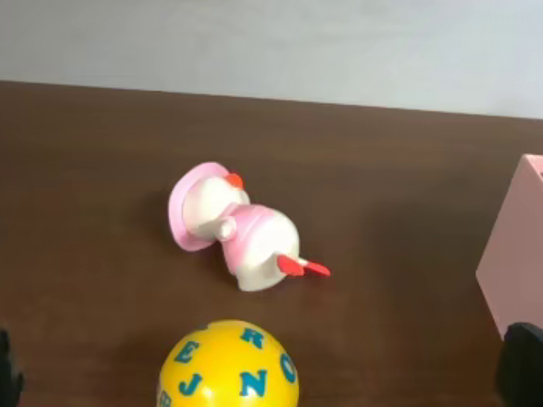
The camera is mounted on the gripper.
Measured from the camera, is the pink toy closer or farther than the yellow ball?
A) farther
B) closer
A) farther
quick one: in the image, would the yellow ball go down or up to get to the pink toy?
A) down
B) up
B) up
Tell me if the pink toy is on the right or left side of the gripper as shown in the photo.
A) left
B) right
A) left
